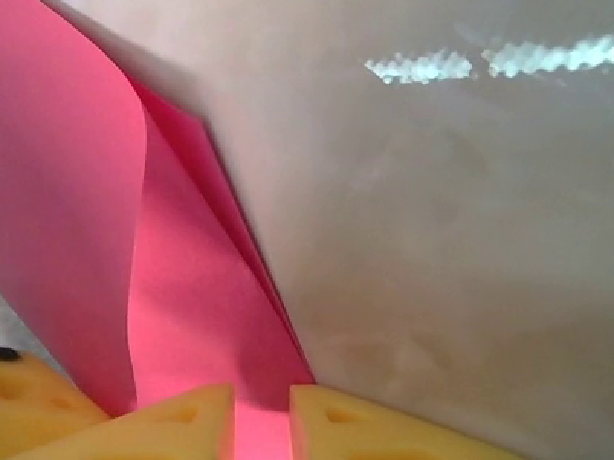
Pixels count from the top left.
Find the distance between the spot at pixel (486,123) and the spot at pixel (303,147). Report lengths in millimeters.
25 millimeters
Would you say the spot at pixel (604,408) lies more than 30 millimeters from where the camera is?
Yes
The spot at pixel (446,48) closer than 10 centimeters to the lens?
Yes
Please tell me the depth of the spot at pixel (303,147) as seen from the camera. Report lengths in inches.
3.1 inches
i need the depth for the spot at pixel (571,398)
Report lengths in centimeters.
6.6 centimeters
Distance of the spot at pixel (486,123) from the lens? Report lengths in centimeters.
6.2 centimeters
